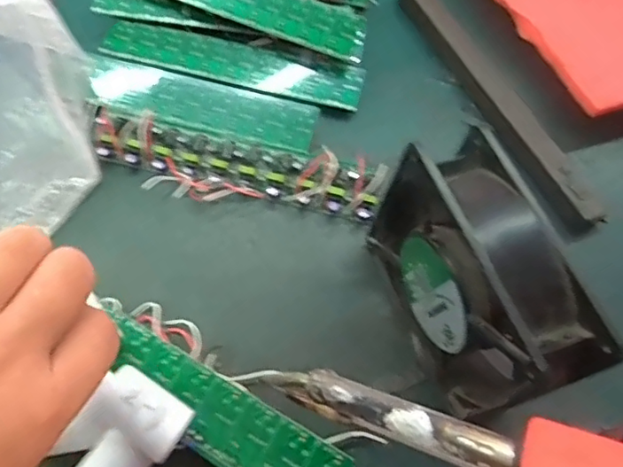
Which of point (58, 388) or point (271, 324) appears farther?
point (271, 324)

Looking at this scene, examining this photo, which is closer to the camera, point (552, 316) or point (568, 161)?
point (552, 316)

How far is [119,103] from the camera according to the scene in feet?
1.287

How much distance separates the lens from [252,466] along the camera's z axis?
0.308 meters

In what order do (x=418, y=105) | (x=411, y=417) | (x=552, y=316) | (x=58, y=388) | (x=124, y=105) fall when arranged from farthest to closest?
(x=418, y=105) → (x=124, y=105) → (x=552, y=316) → (x=411, y=417) → (x=58, y=388)

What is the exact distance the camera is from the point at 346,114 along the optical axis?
0.425 m

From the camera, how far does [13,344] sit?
0.191 metres

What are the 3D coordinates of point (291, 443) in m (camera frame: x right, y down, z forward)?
(-0.012, 0.109, 0.313)

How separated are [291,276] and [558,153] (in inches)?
7.89

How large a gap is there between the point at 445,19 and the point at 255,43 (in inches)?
6.02

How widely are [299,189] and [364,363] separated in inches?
4.62

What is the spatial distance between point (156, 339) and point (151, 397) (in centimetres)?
4.6

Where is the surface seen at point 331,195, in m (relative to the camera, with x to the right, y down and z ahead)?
(0.012, -0.026, 0.383)

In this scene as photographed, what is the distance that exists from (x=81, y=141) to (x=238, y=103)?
0.114m

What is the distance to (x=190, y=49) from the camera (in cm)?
42.1

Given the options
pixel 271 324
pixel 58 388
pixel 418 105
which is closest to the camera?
pixel 58 388

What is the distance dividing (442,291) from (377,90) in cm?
20.8

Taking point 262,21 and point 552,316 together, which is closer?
point 552,316

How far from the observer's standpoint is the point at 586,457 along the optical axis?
208mm

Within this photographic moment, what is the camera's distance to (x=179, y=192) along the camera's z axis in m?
0.362

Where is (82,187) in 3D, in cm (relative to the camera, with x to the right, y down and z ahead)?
(-15.7, -3.1, 36.9)

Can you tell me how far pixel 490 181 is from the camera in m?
0.281

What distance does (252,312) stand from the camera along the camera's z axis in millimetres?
355
